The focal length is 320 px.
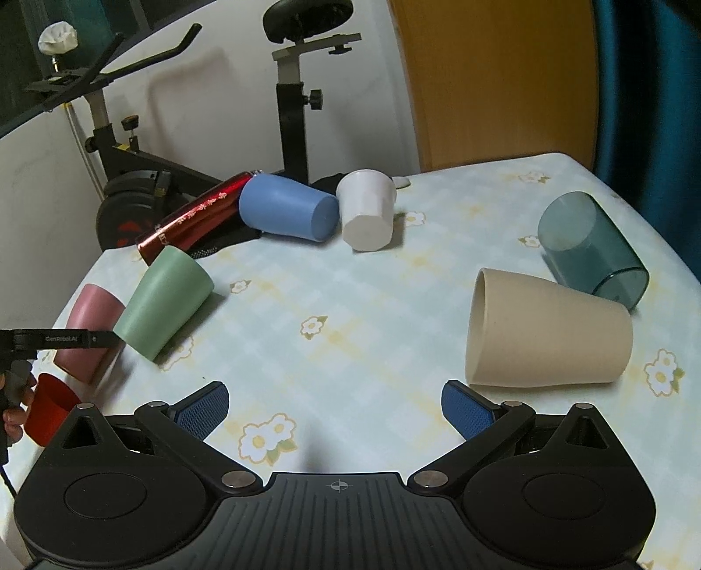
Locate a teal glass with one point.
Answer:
(592,250)

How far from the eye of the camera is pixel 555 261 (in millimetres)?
220

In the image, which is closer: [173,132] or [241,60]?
[241,60]

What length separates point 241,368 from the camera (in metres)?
0.262

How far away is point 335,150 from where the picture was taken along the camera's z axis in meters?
1.004

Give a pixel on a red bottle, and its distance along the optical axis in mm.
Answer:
[194,217], 382 mm

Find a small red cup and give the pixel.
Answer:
(50, 408)

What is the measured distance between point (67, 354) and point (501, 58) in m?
0.637

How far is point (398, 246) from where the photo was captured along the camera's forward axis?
318 millimetres

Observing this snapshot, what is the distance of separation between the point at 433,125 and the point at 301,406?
403 mm

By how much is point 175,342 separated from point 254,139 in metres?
0.901

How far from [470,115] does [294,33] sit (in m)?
0.413

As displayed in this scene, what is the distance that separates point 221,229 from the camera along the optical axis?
1.339ft

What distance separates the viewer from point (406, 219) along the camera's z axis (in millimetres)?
346

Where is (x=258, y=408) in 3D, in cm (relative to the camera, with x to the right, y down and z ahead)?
(-6.0, 7.7, 23.1)

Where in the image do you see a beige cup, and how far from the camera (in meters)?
(548, 328), 0.150 meters

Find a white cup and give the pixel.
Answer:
[368,210]

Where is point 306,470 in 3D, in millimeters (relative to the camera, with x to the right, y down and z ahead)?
(-21, 105, 189)

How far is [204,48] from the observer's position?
2.403 feet

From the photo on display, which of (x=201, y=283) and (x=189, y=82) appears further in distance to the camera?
(x=189, y=82)

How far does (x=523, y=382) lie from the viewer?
165mm

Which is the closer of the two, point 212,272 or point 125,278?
point 212,272

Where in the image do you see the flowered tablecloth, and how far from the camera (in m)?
(351,298), 0.285 m
